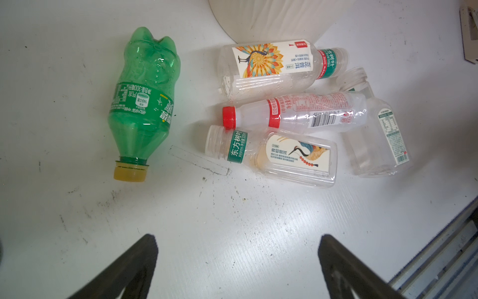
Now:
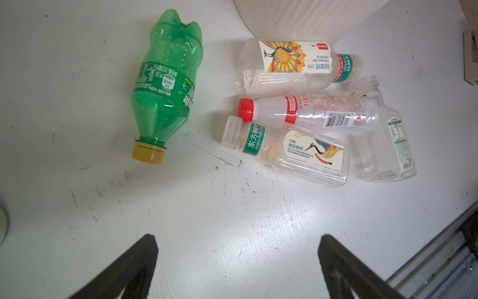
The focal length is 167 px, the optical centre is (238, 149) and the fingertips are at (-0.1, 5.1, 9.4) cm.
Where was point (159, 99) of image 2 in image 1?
[134, 118]
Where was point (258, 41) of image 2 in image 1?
[232, 47]
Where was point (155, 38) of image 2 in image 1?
[128, 58]
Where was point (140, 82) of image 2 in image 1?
[115, 103]
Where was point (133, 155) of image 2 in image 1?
[115, 176]
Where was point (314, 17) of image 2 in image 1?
[288, 16]
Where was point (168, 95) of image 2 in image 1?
[143, 114]
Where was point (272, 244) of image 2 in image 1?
[266, 251]
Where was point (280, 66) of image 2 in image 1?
[256, 70]
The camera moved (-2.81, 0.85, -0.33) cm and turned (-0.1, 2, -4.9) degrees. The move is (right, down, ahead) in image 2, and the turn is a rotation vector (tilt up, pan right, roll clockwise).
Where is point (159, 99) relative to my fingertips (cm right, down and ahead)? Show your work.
Same point in image 1: (134, 118)
Lens distortion: small
Corrected for the turn = (134, 118) rotated by (0.1, -2, 4.9) degrees = (129, 108)
Disparity in x = 129 − 159 = -30 px
Pixels from centre = 129 − 238 = -109 px
Depth = (focal length × move right − pixels from centre × move ahead) ÷ disparity = (167 × (-2.81) − (-109) × (-0.33)) ÷ (-30) = (-469.27 − 35.97) ÷ (-30) = -505.24 ÷ (-30) = 16.8 cm
Right of the camera ≈ -8.0 cm
Down from the camera ≈ -4.8 cm
Offset = (right, down, depth) − fingertips = (-8.0, -4.8, 16.8) − (-0.1, 5.1, 9.4) = (-7.9, -9.9, 7.4) cm
Between the fingers? no
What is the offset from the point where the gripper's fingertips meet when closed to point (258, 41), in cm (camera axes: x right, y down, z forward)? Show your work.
Same point in image 1: (232, 47)
Lens distortion: small
Corrected for the turn = (232, 47) rotated by (0.1, -2, 4.9) degrees = (235, 46)
Disparity in x = 235 − 258 = -23 px
Pixels from centre = 235 − 238 = -3 px
Depth = (focal length × move right − pixels from centre × move ahead) ÷ disparity = (167 × (-2.81) − (-3) × (-0.33)) ÷ (-23) = (-469.27 − 0.99) ÷ (-23) = -470.26 ÷ (-23) = 20.4 cm
Right of the camera ≈ 2.5 cm
Down from the camera ≈ -12.4 cm
Offset = (right, down, depth) − fingertips = (2.5, -12.4, 20.4) − (-0.1, 5.1, 9.4) = (2.6, -17.5, 11.0) cm
Between the fingers? no
